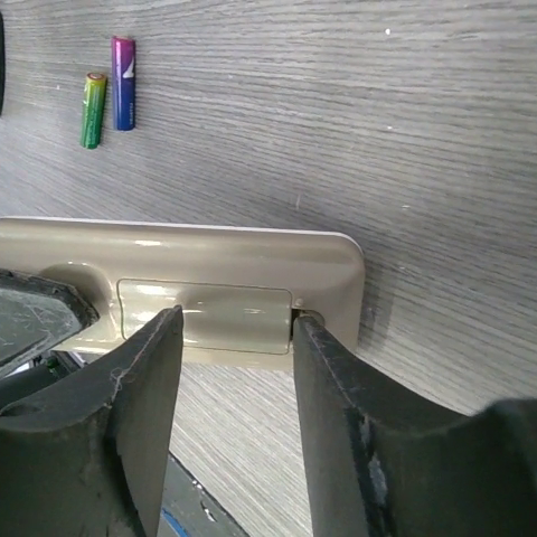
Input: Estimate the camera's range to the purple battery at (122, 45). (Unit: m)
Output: 0.23 m
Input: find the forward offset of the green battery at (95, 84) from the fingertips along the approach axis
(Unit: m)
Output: 0.16 m
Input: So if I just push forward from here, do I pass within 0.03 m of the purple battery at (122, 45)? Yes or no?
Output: no
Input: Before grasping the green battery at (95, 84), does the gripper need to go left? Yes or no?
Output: yes
